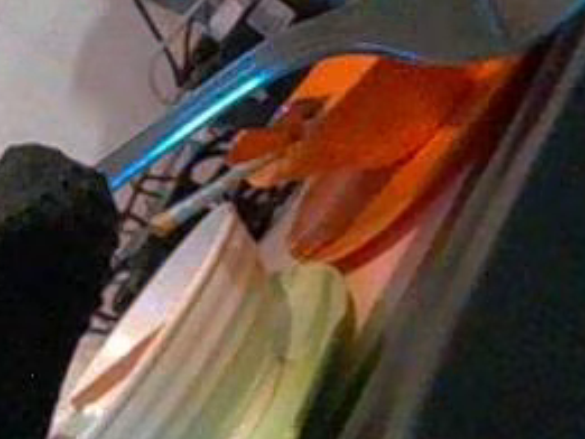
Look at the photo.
The camera depth at the point at (370, 263) is 0.426 m.
Along the camera's viewing axis, the point at (335, 321) is 0.381 m out.
Relative to the camera, the point at (113, 86) sits at a depth of 0.986 m.
In camera coordinates, the point at (191, 408) has a depth of 0.377 m.
From the lens, the point at (12, 25) is about 0.963 m away.
